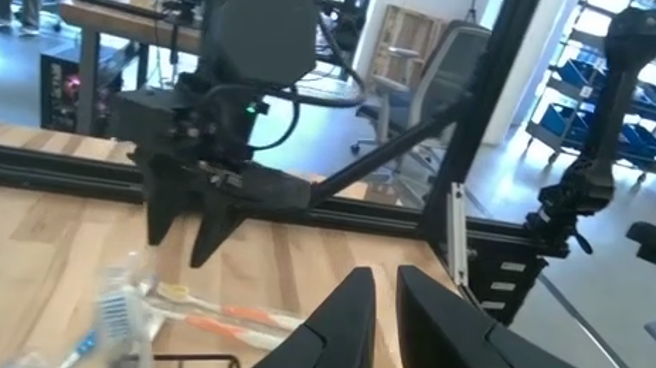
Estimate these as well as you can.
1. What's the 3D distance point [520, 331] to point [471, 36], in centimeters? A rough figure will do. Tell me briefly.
From point [520, 331] to point [471, 36] it is 141 centimeters.
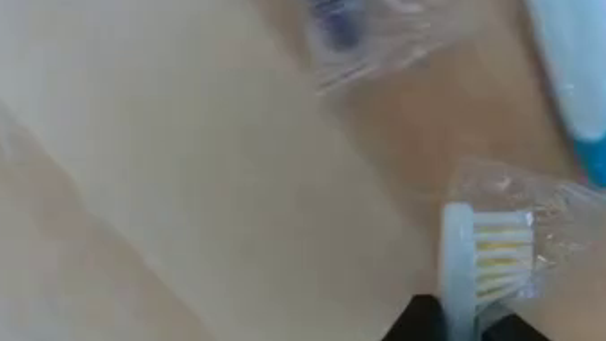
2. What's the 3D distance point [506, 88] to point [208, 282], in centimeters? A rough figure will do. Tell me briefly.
From point [506, 88] to point [208, 282] it is 6 centimeters.
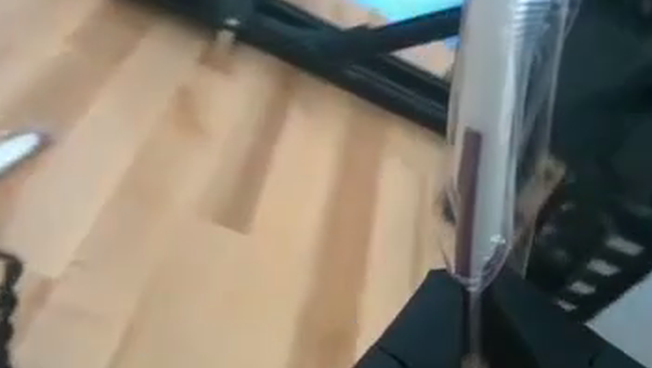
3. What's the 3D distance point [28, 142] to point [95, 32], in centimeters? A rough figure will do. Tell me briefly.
From point [28, 142] to point [95, 32] it is 14 centimeters.
